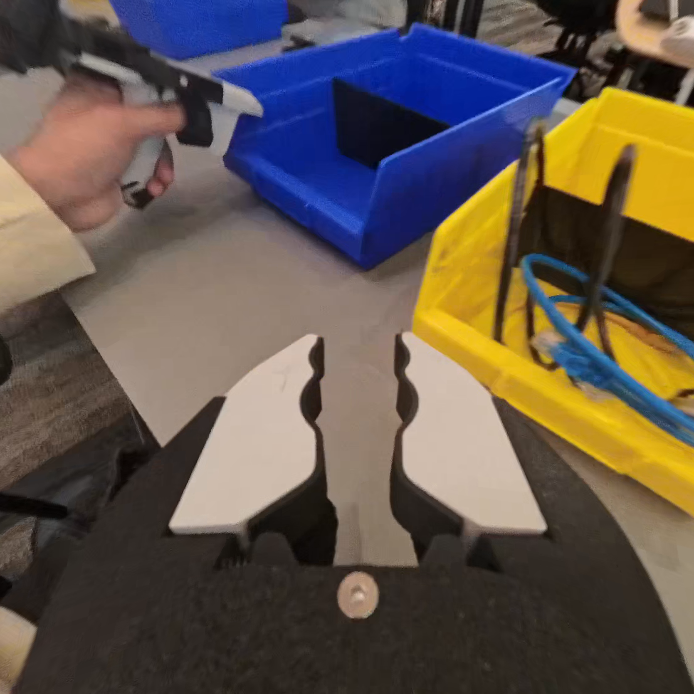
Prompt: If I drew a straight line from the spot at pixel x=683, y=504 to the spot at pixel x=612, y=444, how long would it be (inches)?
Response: Looks like 1.7 inches.

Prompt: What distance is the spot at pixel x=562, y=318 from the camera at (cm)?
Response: It's 16.7 centimetres away.

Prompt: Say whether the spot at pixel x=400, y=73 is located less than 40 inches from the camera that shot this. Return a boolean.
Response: True

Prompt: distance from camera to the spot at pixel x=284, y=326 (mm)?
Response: The camera is 272 millimetres from the spot at pixel x=284, y=326.

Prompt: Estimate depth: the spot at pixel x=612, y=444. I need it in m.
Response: Somewhere near 0.165 metres.

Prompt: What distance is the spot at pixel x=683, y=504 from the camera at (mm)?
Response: Somewhere near 156 millimetres.

